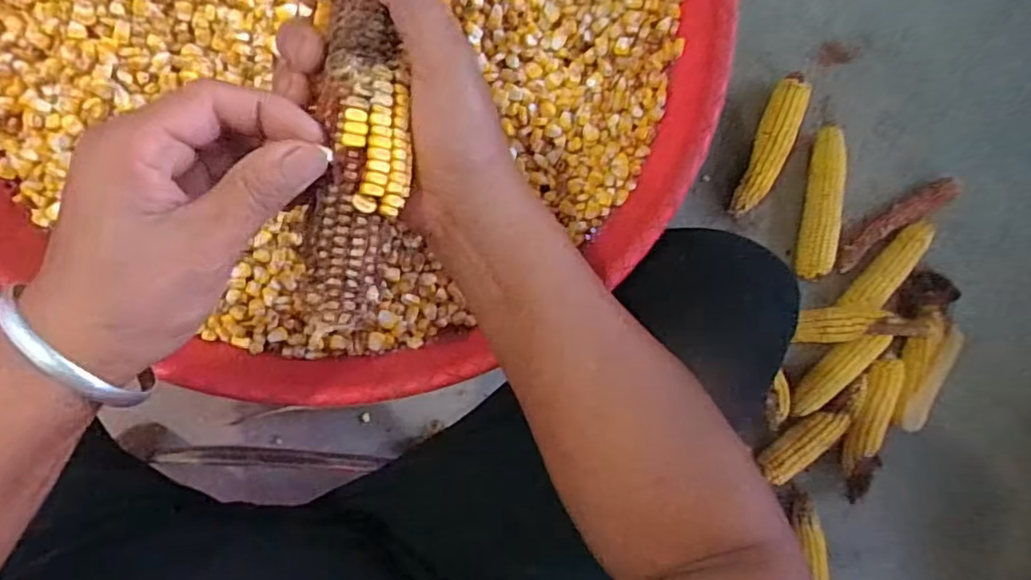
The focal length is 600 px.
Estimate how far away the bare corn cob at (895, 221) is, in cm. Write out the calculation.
Edge pixels: (835, 265), (957, 181)
Real span ≈ 20.3 cm
Span in pixels = √((957 − 835)² + (265 − 181)²) = 148 px
Depth = focal length × real span ÷ span in pixels = 600 × 20.3 ÷ 148 = 82.3 cm
